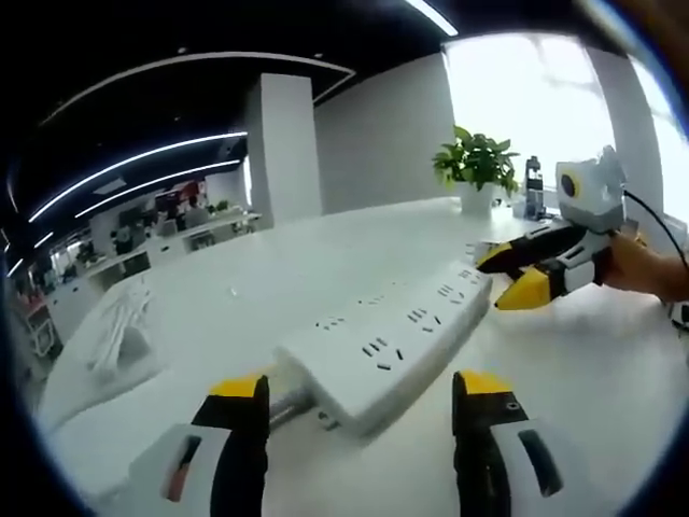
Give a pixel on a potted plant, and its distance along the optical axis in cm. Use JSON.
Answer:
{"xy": [476, 164], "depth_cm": 70.2}

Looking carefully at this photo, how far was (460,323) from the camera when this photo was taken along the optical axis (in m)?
0.163

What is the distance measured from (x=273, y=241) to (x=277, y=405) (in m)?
0.552

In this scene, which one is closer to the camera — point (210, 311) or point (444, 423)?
point (444, 423)

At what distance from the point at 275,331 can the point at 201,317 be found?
12.6 centimetres

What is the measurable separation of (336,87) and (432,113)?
1.749 meters

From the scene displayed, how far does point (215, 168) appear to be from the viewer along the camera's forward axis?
3788 mm

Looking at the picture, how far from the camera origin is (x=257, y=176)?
2825 mm

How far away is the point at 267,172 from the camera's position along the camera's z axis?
263.9cm

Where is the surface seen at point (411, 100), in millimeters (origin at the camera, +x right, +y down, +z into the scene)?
(680, -2033, 2104)

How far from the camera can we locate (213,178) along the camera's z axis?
3754mm

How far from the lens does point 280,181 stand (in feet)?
9.174

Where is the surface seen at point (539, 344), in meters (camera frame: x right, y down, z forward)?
(0.157, 0.062, 0.138)

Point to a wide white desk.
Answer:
(603, 377)

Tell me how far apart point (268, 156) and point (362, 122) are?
1.393m

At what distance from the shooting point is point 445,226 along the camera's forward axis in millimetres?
583

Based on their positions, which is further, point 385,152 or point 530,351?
point 385,152

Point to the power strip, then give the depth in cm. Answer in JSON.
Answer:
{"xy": [388, 336], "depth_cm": 14.0}

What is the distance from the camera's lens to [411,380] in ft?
0.404
